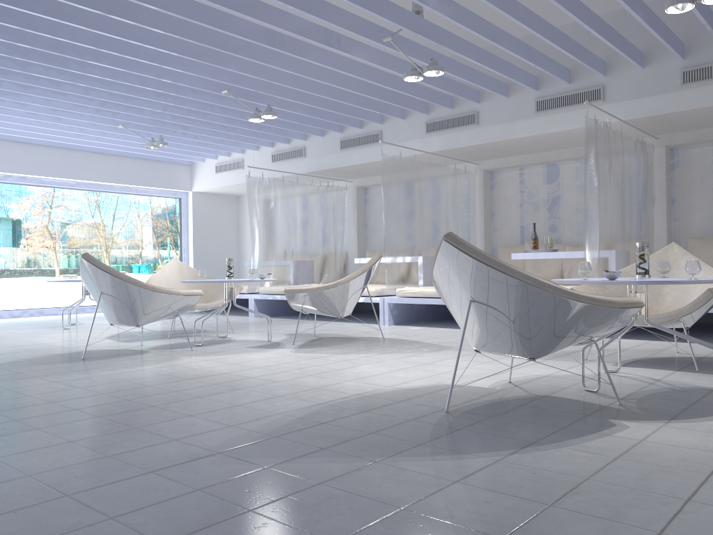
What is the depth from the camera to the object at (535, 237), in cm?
656.1
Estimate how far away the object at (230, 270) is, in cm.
538.3
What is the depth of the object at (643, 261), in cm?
315.8
